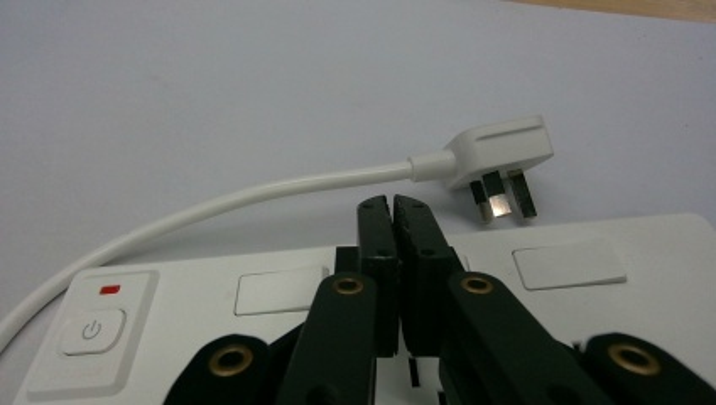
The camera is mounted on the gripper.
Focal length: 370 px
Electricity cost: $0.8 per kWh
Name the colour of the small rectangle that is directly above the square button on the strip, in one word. Red
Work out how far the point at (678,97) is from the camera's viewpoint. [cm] 18.6 cm, roughly.
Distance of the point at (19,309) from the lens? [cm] That's 14.2 cm.
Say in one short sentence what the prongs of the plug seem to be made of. They seem to be made of metal with black sections.
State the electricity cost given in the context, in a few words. $0.8 per kWh
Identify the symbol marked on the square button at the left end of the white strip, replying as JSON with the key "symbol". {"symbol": "power icon"}
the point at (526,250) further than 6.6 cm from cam Yep.
